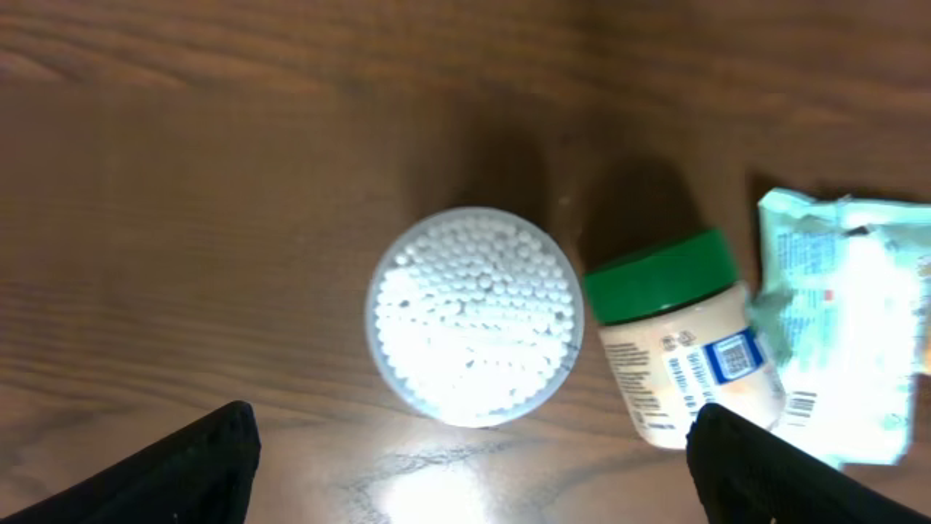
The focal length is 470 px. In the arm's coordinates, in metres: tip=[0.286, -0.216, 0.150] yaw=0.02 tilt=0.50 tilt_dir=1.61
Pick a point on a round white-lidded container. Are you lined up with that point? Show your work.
Round white-lidded container: pixel (473, 303)
Going straight down, the gripper lands at: (467, 364)
Error right in the image ≈ 0.001 m
Error up in the image ≈ 0.022 m
Image right, in the arm's axes = (cos(yaw), sin(yaw)) = (cos(0.02), sin(0.02)) = (1.000, 0.020)
Image up, in the arm's axes = (-sin(yaw), cos(yaw)) = (-0.020, 1.000)
Move = error right × image right + error up × image up = 0.001 × (1.000, 0.020) + 0.022 × (-0.020, 1.000) = (0.001, 0.022) m
Target = tip + move = (0.286, -0.216) + (0.001, 0.022) = (0.287, -0.194) m
Distance to move = √(0.001² + 0.022²) = 0.022 m
Lined up (within 0.02 m)? 0.022 ≥ 0.02, so no
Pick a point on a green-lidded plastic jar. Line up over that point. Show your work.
Green-lidded plastic jar: pixel (690, 361)
Going straight down, the gripper lands at: (467, 364)
Error right in the image ≈ 0.087 m
Error up in the image ≈ 0.000 m
Image right, in the arm's axes = (cos(yaw), sin(yaw)) = (cos(0.02), sin(0.02)) = (1.000, 0.020)
Image up, in the arm's axes = (-sin(yaw), cos(yaw)) = (-0.020, 1.000)
Move = error right × image right + error up × image up = 0.087 × (1.000, 0.020) + 0.000 × (-0.020, 1.000) = (0.087, 0.002) m
Target = tip + move = (0.286, -0.216) + (0.087, 0.002) = (0.373, -0.214) m
Distance to move = √(0.087² + 0.002²) = 0.087 m
Lined up before moving (within 0.02 m)? 0.087 ≥ 0.02, so no
